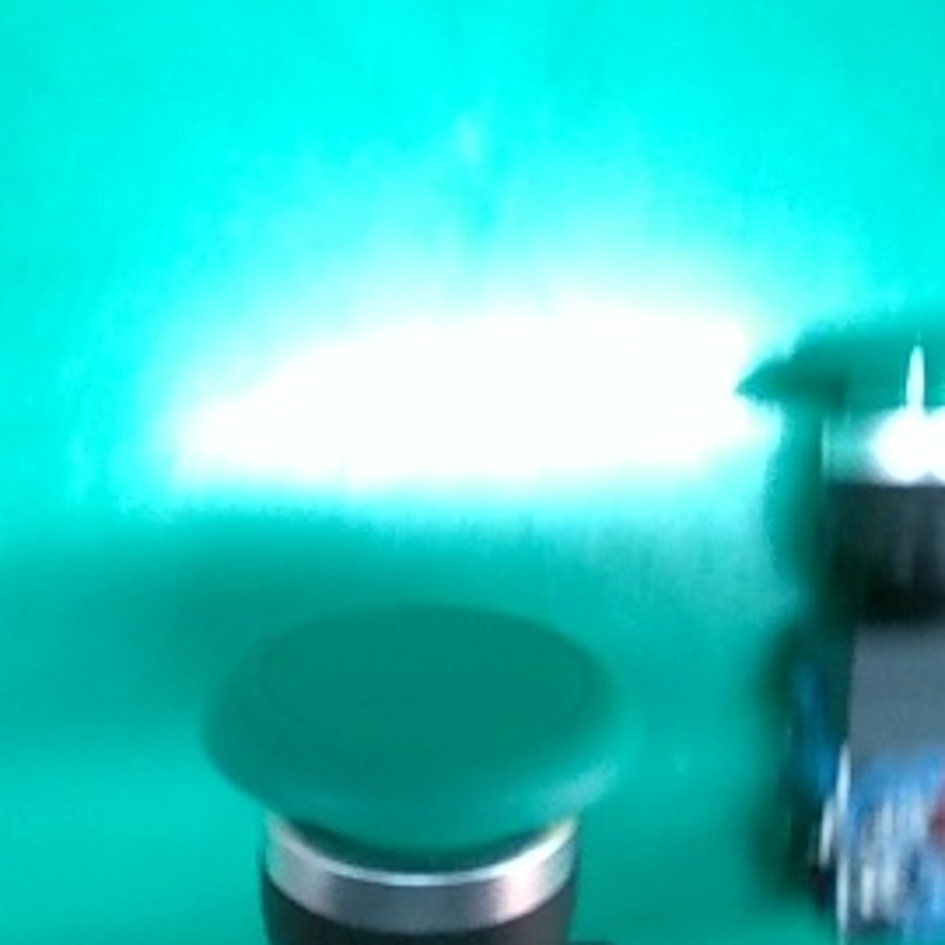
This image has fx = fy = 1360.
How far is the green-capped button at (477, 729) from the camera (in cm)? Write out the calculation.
Real size ≈ 3.9 cm
Edge pixels: (208, 729), (624, 729)
Size in pixels = 624 - 208 = 416 px
Distance from the camera = focal length × real size / size in pixels = 1360 × 3.9 / 416 = 12.8 cm
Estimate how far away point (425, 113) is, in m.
0.19
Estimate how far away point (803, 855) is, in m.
0.19
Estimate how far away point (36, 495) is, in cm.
18.9
